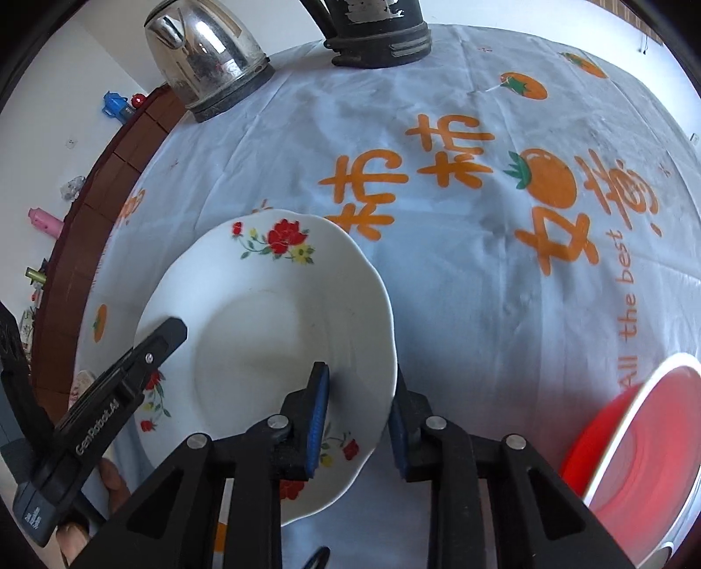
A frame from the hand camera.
Find the floral plate and give the pixel.
280,333

Estimate the true distance between the surface at 400,274 and the surface at 266,82. Roughly is fine. Tell me briefly.
approx 390 millimetres

Find the printed tablecloth. Give the pixel, then the depth in millimeters.
460,245, 139 millimetres

Is the gap between the camera and the surface at 414,198 smaller than 60 millimetres? Reply YES or NO.
NO

